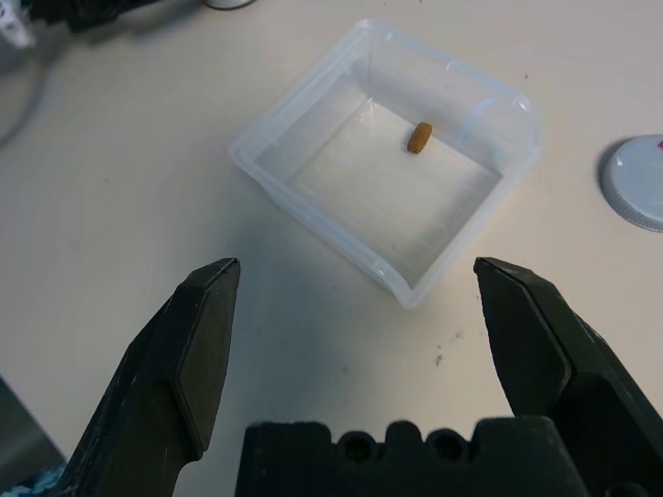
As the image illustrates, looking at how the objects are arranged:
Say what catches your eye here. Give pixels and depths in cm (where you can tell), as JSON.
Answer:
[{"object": "shallow clear plastic box", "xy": [271, 193]}, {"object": "small brownish-tan pill", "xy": [420, 138], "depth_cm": 22.5}]

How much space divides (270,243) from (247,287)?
0.089 feet

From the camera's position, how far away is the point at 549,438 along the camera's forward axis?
0.06 metres

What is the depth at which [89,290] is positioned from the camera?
23.0cm

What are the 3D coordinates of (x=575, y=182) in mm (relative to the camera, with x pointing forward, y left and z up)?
(214, -133, 34)

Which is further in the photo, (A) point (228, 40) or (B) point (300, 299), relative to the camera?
(A) point (228, 40)

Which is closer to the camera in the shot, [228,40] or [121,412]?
[121,412]

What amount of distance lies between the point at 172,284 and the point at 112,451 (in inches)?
6.67

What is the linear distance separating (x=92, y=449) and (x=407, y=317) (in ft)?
0.51

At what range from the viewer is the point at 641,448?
66 millimetres

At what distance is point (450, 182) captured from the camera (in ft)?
0.73

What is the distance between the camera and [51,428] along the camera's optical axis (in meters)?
0.20

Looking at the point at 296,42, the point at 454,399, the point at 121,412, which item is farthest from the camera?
the point at 296,42

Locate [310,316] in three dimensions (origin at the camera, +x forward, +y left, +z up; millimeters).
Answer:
(207, 7, -35)

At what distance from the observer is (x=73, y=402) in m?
0.20

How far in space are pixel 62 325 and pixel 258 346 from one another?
112mm

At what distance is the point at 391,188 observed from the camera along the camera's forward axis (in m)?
0.23

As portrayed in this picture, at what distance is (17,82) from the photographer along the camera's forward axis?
1.017 feet
